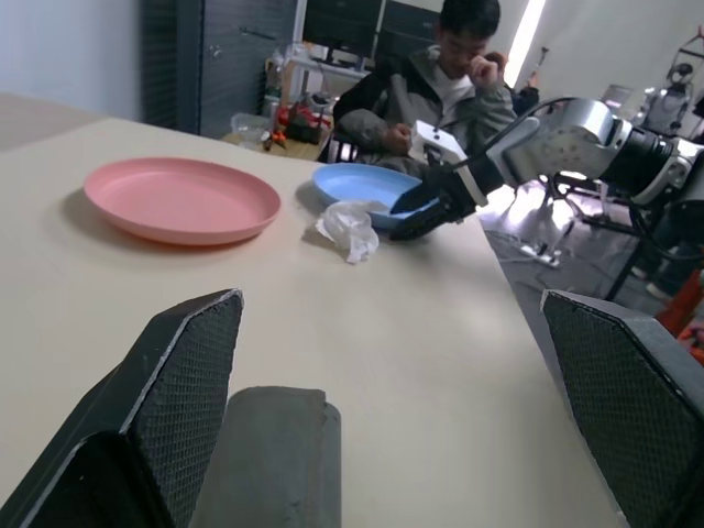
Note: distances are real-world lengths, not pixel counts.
Q1. The point at [619, 375] to the point at [443, 55], how far? No need to be exact. Spell it out.
A1. One hundred thirty-nine centimetres.

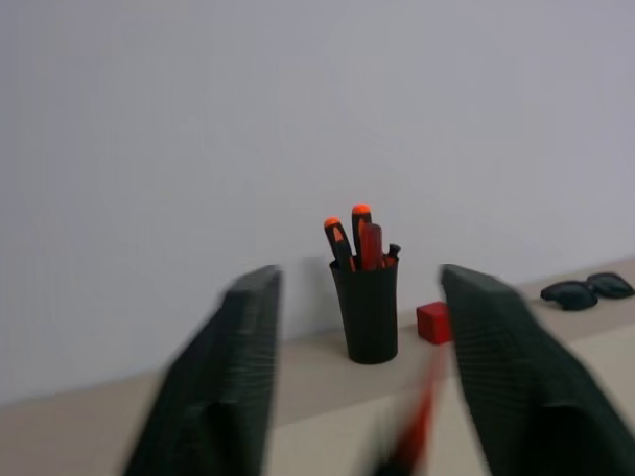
Q2. The point at [595, 281] to the point at [488, 312], how far? No need to be exact. Spell it out.
A2. Sixty-five centimetres.

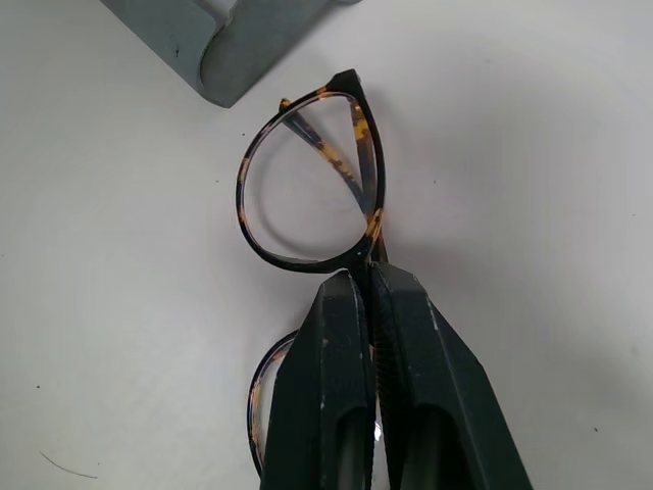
Q3. The point at [182, 256] to the point at [132, 354], how far? No need to be exact. Spell it out.
A3. Three centimetres.

